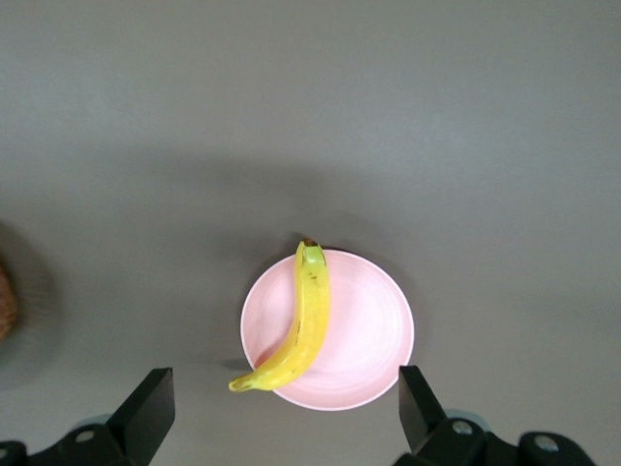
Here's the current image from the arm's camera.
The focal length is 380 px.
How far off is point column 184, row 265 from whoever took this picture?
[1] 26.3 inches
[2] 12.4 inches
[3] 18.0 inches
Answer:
3
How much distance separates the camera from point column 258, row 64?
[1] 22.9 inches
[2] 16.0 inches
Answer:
2
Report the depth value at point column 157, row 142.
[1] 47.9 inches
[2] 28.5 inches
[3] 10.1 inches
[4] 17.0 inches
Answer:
4
